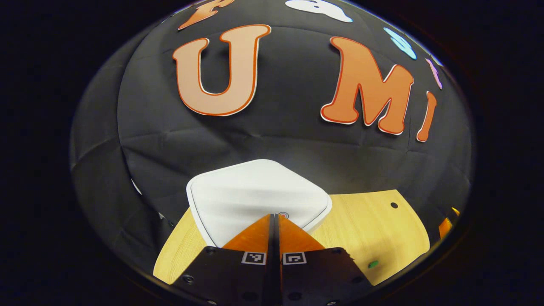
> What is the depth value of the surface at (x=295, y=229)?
Somewhere near 10.6 cm.
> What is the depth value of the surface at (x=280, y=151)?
Somewhere near 42.0 cm.
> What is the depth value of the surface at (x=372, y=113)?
Somewhere near 30.8 cm.
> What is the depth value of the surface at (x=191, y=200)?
Somewhere near 17.9 cm.
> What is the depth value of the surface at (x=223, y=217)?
Somewhere near 15.7 cm.
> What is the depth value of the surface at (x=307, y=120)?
Somewhere near 35.1 cm.
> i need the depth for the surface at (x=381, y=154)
41.5 cm or so.
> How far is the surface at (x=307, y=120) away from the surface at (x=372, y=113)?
approx 21.2 cm
